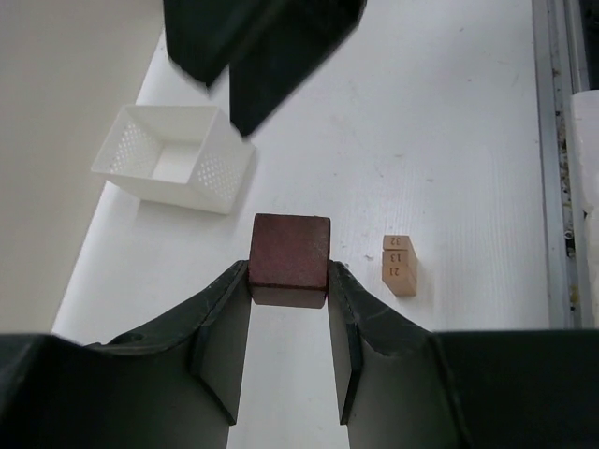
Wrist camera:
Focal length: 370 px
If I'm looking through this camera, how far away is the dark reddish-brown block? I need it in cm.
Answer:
It's 13.5 cm away.
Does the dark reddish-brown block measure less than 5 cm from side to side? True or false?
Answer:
True
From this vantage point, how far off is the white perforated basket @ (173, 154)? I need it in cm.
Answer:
The white perforated basket @ (173, 154) sits about 63.1 cm away.
